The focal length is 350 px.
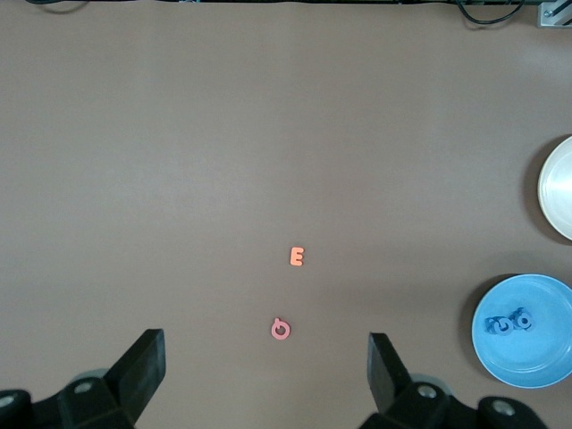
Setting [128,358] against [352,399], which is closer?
[128,358]

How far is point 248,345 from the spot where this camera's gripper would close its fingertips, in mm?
493

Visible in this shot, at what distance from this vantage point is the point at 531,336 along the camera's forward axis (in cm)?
61.0

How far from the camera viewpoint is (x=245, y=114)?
2.027 feet

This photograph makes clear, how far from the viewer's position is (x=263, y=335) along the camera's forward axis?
24.54 inches

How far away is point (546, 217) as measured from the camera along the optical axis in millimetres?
589

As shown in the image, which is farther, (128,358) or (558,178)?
(558,178)

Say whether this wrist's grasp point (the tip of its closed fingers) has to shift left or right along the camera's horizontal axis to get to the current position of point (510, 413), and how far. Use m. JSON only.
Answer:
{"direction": "right", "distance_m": 0.070}

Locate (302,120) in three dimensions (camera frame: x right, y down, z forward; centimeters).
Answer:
(2.4, -17.5, 61.6)

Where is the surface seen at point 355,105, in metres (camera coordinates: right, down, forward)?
(0.118, -0.201, 0.614)

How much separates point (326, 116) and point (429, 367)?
48.6cm

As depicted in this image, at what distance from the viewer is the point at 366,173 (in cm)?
61.6

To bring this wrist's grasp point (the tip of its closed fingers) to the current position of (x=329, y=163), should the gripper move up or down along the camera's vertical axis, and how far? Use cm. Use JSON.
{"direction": "up", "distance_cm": 16.0}

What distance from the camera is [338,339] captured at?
62.1 cm

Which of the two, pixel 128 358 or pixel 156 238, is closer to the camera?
pixel 128 358

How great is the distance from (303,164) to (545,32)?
48.5 centimetres

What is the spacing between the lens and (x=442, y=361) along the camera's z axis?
0.618 m

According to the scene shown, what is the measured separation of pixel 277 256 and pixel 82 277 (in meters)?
0.359

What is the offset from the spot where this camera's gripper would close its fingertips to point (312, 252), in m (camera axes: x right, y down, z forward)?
(0.052, -0.001, 0.455)

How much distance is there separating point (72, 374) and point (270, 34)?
0.716 meters

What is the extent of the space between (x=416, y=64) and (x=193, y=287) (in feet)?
1.846

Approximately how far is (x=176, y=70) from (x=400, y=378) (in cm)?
64.3

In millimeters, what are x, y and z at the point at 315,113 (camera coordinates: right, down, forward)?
(48, -186, 616)

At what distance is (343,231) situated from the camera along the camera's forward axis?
0.618 m

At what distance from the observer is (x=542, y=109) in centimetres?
60.8
